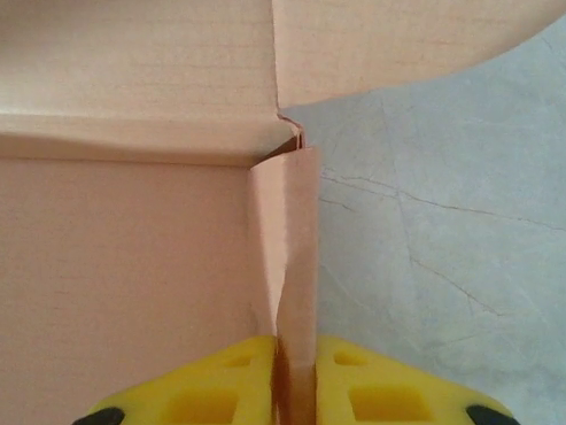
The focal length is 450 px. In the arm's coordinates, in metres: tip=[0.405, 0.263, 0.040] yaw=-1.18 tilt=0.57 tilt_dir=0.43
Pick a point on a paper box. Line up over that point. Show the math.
Paper box: pixel (122, 183)
Going straight down, the gripper lands at: (293, 360)
Error right in the picture ≈ -0.047 m
Error up in the picture ≈ 0.041 m
Picture right, in the arm's axes = (cos(yaw), sin(yaw)) = (cos(-1.18), sin(-1.18)) = (0.381, -0.925)
Picture up, in the arm's axes = (-sin(yaw), cos(yaw)) = (0.925, 0.381)
Move = error right × picture right + error up × picture up = -0.047 × (0.381, -0.925) + 0.041 × (0.925, 0.381) = (0.020, 0.059) m
New position = tip + move = (0.405, 0.263) + (0.020, 0.059) = (0.425, 0.322) m
Distance to move = √(0.020² + 0.059²) = 0.062 m
Lined up before the move (within 0.02 m)? 0.062 ≥ 0.02, so no
